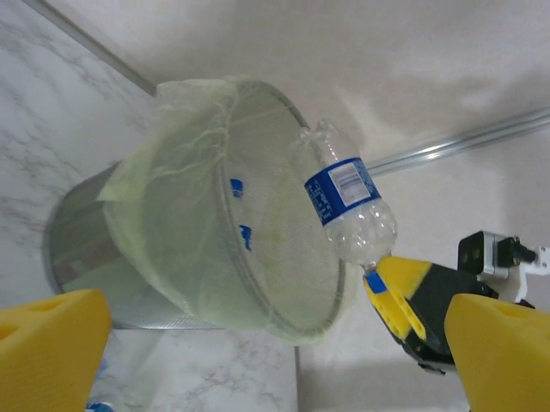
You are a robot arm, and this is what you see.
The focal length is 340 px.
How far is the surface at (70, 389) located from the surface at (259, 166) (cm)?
40.7 centimeters
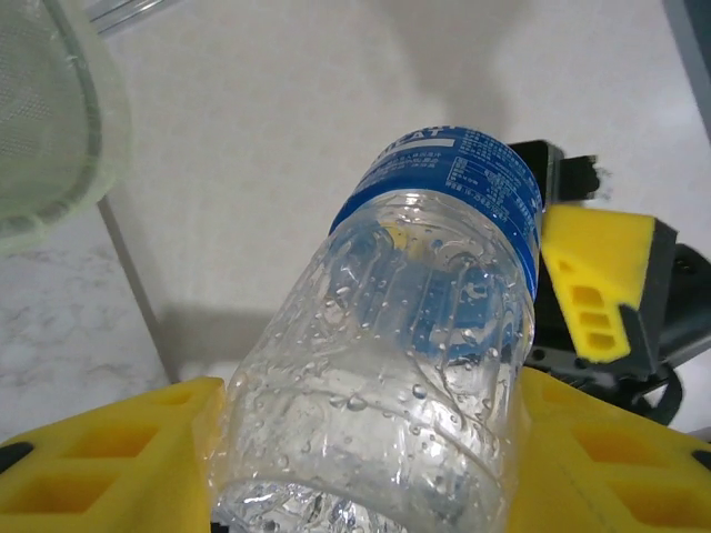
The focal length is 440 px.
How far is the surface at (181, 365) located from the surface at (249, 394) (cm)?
75.2 centimeters
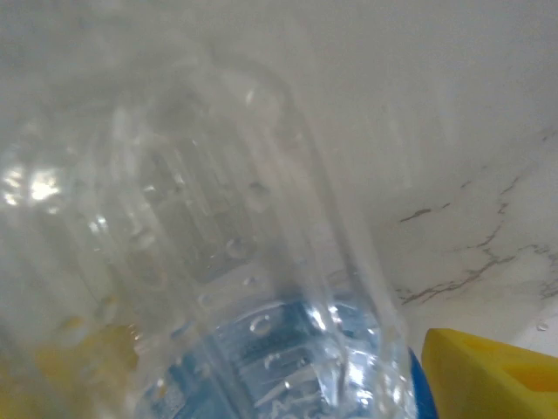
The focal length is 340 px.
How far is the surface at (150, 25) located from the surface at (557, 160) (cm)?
10.9 centimeters
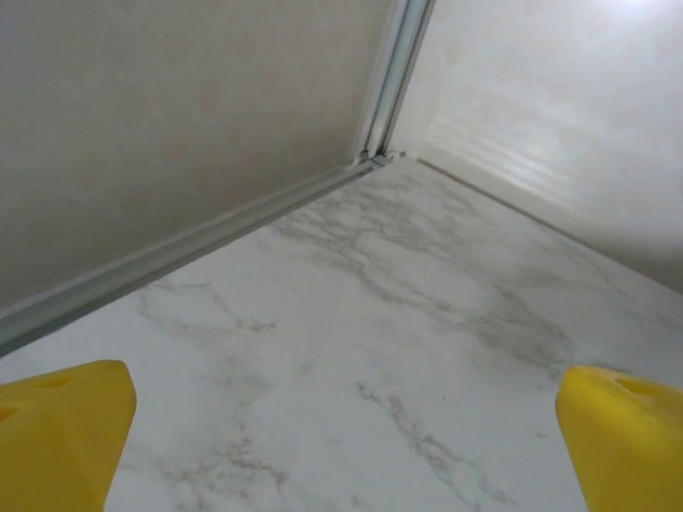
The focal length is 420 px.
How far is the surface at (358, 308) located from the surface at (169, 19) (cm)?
22.6 centimeters
